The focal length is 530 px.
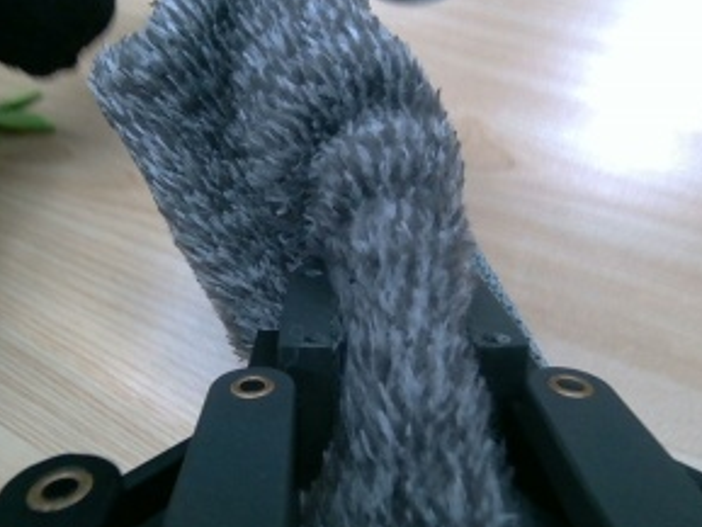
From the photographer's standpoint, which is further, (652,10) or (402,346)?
(652,10)

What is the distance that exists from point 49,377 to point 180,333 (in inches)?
1.68

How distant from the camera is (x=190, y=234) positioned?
0.12 metres

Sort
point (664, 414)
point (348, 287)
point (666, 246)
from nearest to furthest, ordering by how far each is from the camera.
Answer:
point (348, 287)
point (664, 414)
point (666, 246)

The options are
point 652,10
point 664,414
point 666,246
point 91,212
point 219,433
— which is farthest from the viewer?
point 652,10

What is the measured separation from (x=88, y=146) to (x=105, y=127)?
0.46 inches

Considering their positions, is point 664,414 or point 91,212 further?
point 91,212

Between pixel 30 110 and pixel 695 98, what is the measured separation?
0.899 feet

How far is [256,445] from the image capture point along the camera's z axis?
60 mm

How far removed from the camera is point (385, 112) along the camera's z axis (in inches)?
3.71

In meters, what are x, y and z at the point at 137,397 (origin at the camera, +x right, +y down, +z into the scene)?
(-0.064, 0.040, 0.156)

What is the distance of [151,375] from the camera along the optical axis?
15.9 cm

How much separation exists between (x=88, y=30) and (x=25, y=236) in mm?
78

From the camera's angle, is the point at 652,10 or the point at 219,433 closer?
the point at 219,433

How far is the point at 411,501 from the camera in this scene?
6.6 centimetres

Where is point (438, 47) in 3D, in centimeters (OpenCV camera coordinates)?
(3.8, -9.4, 23.1)

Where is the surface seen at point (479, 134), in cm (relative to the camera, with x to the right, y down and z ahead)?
(4.9, -4.9, 20.2)

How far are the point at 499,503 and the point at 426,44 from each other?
0.684ft

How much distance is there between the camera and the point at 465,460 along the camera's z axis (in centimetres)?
6.8

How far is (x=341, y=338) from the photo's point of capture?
0.08 metres

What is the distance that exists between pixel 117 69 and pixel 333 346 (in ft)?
0.26

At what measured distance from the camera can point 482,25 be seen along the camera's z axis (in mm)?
236

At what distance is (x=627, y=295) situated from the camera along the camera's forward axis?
0.16 meters
